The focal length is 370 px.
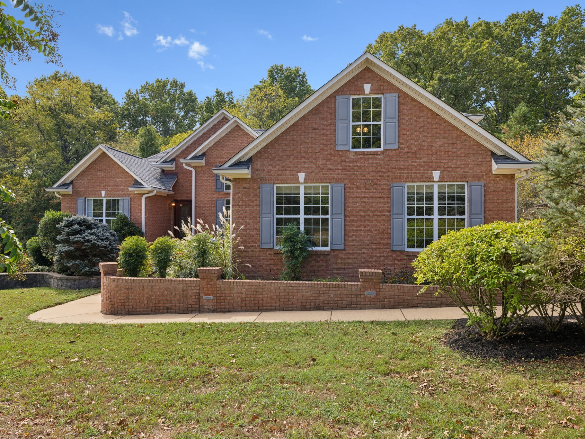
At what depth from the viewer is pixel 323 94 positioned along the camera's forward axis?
39.0 feet

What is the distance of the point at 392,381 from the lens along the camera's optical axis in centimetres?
486

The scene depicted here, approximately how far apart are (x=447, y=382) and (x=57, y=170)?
34236mm

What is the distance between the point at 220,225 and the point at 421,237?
34.3 feet

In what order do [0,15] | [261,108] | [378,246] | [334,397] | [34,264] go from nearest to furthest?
[0,15] → [334,397] → [378,246] → [34,264] → [261,108]

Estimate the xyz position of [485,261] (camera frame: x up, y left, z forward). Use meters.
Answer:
(-0.66, -3.04, 5.91)

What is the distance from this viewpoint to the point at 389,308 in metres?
8.88

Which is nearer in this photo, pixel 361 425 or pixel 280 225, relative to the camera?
pixel 361 425

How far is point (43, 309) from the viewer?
32.1ft

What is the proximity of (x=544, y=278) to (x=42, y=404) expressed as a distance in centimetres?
695

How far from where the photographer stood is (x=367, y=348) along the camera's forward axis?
6.12 m

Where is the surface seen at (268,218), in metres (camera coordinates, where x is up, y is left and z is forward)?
(0.03, 0.80, 11.92)

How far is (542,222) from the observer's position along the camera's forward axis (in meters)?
6.12

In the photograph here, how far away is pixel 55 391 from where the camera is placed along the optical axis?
4825 mm

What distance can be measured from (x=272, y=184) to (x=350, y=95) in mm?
3794

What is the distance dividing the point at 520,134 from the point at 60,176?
3379cm

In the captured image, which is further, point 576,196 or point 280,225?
point 280,225

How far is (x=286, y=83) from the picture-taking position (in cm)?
5258

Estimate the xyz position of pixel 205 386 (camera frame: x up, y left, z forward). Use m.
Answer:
(-2.22, 1.17, 4.91)

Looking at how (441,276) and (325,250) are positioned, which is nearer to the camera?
(441,276)

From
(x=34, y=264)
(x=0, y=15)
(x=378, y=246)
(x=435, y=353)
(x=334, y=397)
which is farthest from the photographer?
(x=34, y=264)

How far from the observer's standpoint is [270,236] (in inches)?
469

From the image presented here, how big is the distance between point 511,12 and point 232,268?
40265 millimetres
